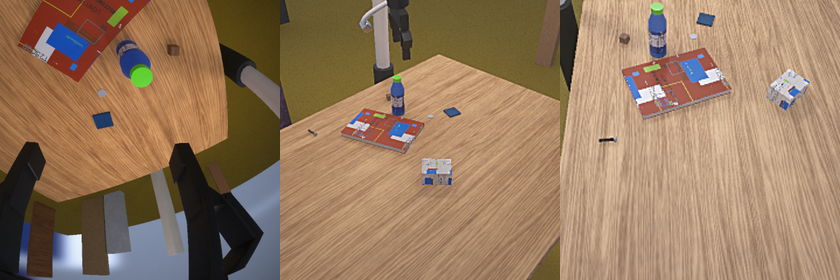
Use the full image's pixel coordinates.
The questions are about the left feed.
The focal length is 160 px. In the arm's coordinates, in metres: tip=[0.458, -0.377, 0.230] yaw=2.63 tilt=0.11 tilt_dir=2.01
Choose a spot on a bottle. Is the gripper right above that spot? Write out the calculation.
Bottle: at (134, 63)
Going straight down, the gripper lands at: (102, 53)
Gap right in the image ≈ 0.045 m
Gap up in the image ≈ 0.017 m, after correcting for the viewing angle (in raw pixels, the point is below the landing spot)
Image right, in the arm's axes = (cos(yaw), sin(yaw)) = (cos(2.63), sin(2.63)) = (-0.872, 0.490)
Image up, in the arm's axes = (-sin(yaw), cos(yaw)) = (-0.490, -0.872)
Move = gap right × image right + gap up × image up = 0.045 × (-0.872, 0.490) + 0.017 × (-0.490, -0.872) = (-0.048, 0.007) m
Target = tip + move = (0.458, -0.377) + (-0.048, 0.007) = (0.410, -0.370) m
Distance to move = √((-0.048)² + 0.007²) = 0.049 m
Lined up (within 0.02 m)? 0.049 ≥ 0.02, so no
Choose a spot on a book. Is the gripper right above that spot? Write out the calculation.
Book: at (81, 18)
Going straight down, the gripper lands at: (102, 53)
Gap right in the image ≈ -0.036 m
Gap up in the image ≈ 0.079 m
Image right, in the arm's axes = (cos(yaw), sin(yaw)) = (cos(2.63), sin(2.63)) = (-0.872, 0.490)
Image up, in the arm's axes = (-sin(yaw), cos(yaw)) = (-0.490, -0.872)
Move = gap right × image right + gap up × image up = -0.036 × (-0.872, 0.490) + 0.079 × (-0.490, -0.872) = (-0.007, -0.087) m
Target = tip + move = (0.458, -0.377) + (-0.007, -0.087) = (0.451, -0.464) m
Distance to move = √((-0.007)² + (-0.087)²) = 0.087 m
Lined up (within 0.02 m)? 0.087 ≥ 0.02, so no
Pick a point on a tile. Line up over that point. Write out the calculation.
Tile: at (103, 120)
Going straight down, the gripper lands at: (102, 53)
Gap right in the image ≈ -0.007 m
Gap up in the image ≈ -0.179 m
Image right, in the arm's axes = (cos(yaw), sin(yaw)) = (cos(2.63), sin(2.63)) = (-0.872, 0.490)
Image up, in the arm's axes = (-sin(yaw), cos(yaw)) = (-0.490, -0.872)
Move = gap right × image right + gap up × image up = -0.007 × (-0.872, 0.490) + (-0.179) × (-0.490, -0.872) = (0.094, 0.153) m
Target = tip + move = (0.458, -0.377) + (0.094, 0.153) = (0.552, -0.224) m
Distance to move = √(0.094² + 0.153²) = 0.180 m
Lined up already (within 0.02 m)? 0.180 ≥ 0.02, so no
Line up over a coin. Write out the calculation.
Coin: at (102, 93)
Going straight down, the gripper lands at: (102, 53)
Gap right in the image ≈ -0.006 m
Gap up in the image ≈ -0.097 m
Image right, in the arm's axes = (cos(yaw), sin(yaw)) = (cos(2.63), sin(2.63)) = (-0.872, 0.490)
Image up, in the arm's axes = (-sin(yaw), cos(yaw)) = (-0.490, -0.872)
Move = gap right × image right + gap up × image up = -0.006 × (-0.872, 0.490) + (-0.097) × (-0.490, -0.872) = (0.053, 0.082) m
Target = tip + move = (0.458, -0.377) + (0.053, 0.082) = (0.511, -0.295) m
Distance to move = √(0.053² + 0.082²) = 0.098 m
Lined up already (within 0.02 m)? 0.098 ≥ 0.02, so no
